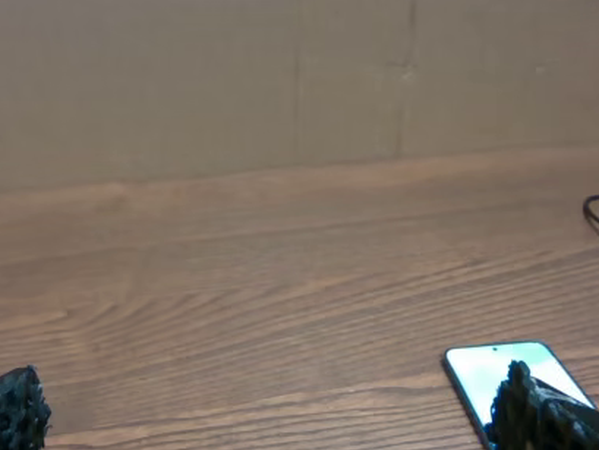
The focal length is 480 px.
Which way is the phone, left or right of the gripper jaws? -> Right.
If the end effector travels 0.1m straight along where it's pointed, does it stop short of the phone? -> Yes.
